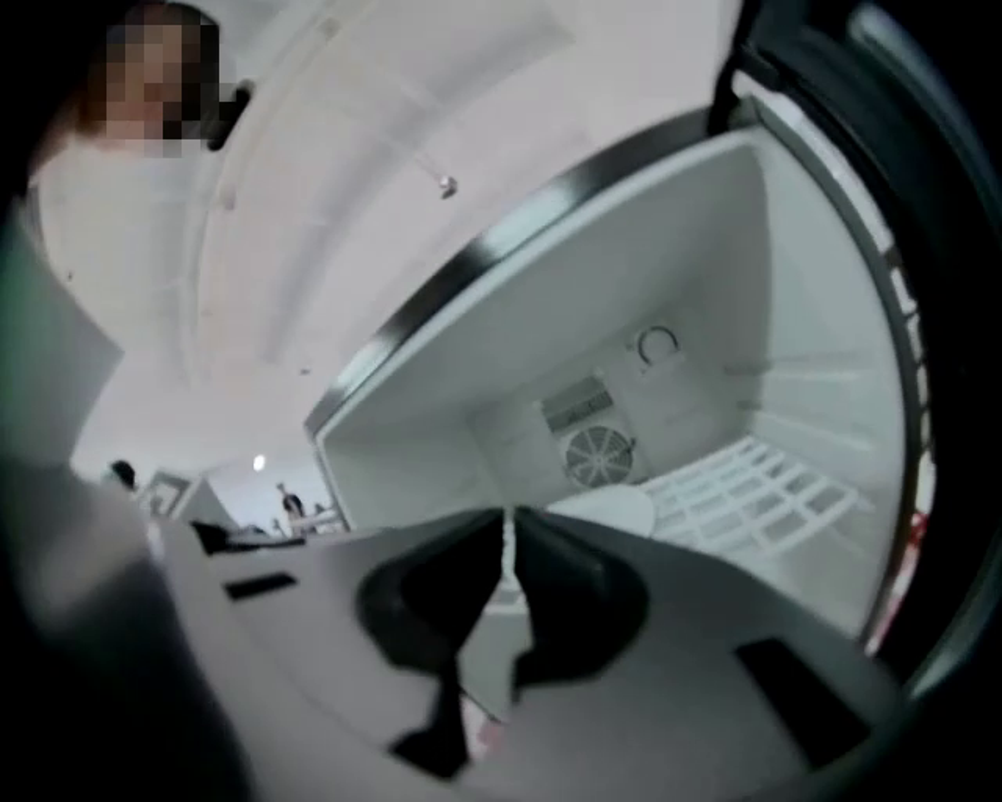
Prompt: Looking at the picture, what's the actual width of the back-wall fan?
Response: 8.0 cm.

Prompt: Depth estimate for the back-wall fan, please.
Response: 27.1 cm.

